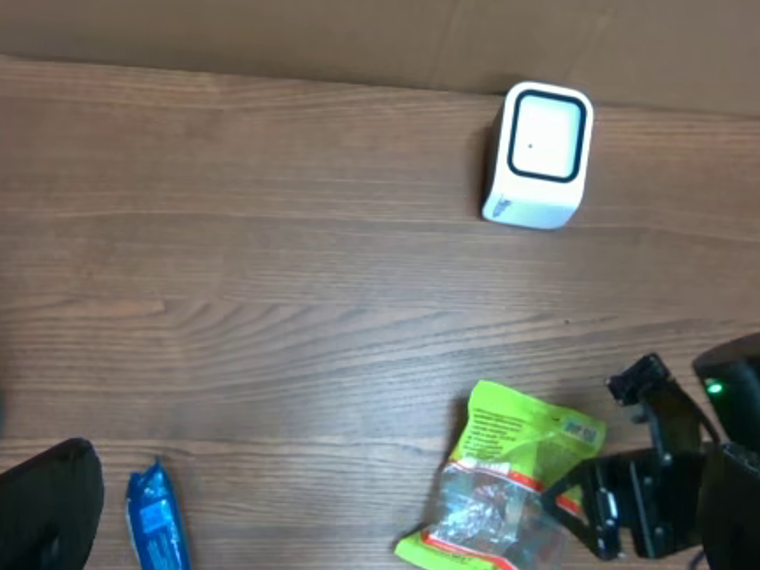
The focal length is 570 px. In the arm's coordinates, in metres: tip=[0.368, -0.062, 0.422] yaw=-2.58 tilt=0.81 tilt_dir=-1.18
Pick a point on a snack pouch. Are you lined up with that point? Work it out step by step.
Snack pouch: pixel (491, 542)
Where the gripper would land if lowered vertically: (310, 474)
Offset right in the picture ≈ 0.156 m
Offset up in the picture ≈ -0.054 m
Picture right, in the arm's axes = (cos(yaw), sin(yaw)) = (cos(-2.58), sin(-2.58)) = (-0.846, -0.533)
Picture up, in the arm's axes = (-sin(yaw), cos(yaw)) = (0.533, -0.846)
Move = offset right · picture right + offset up · picture up = 0.156 · (-0.846, -0.533) + (-0.054) · (0.533, -0.846) = (-0.161, -0.037) m
Target = tip + move = (0.368, -0.062) + (-0.161, -0.037) = (0.207, -0.099) m
Distance to move = √((-0.161)² + (-0.037)²) = 0.165 m
Lined up (within 0.02 m)? 0.165 ≥ 0.02, so no
